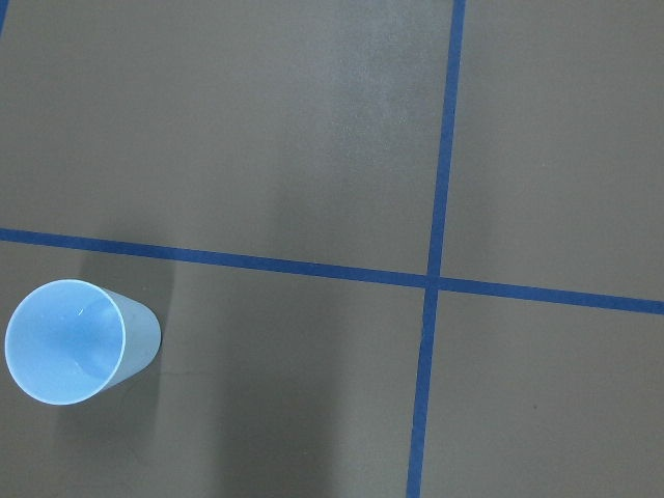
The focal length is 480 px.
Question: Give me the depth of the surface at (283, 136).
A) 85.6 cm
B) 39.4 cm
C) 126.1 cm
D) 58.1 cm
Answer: B

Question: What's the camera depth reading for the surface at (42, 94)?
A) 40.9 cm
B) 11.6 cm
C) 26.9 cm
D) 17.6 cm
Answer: A

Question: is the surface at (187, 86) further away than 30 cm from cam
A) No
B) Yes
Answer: B

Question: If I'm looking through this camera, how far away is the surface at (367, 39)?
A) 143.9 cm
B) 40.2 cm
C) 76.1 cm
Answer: B

